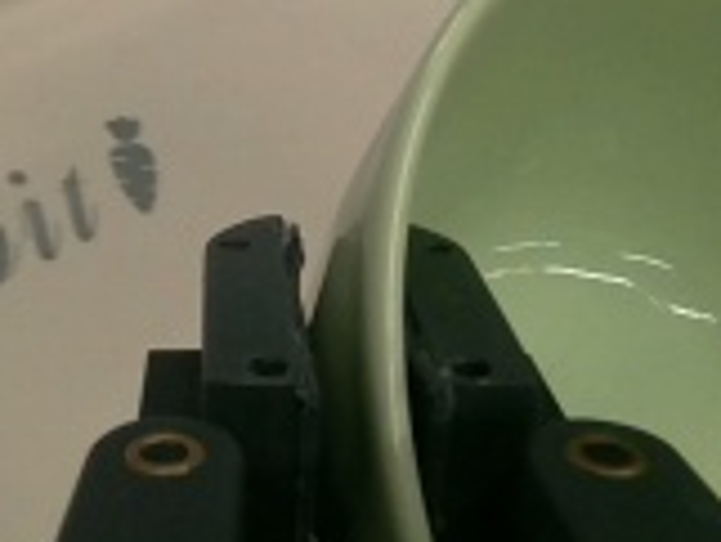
**Question:** Tell me whether point (579, 159) is closer to the camera than point (96, 512).
[a] No [b] Yes
**Answer:** a

**Question:** Can you tell how far point (105, 365) is from the camera?
[a] 7 centimeters [b] 33 centimeters [c] 15 centimeters [d] 3 centimeters
**Answer:** c

**Question:** If I'm looking through this camera, how far away is point (172, 320)?
[a] 8 centimeters [b] 16 centimeters
**Answer:** b

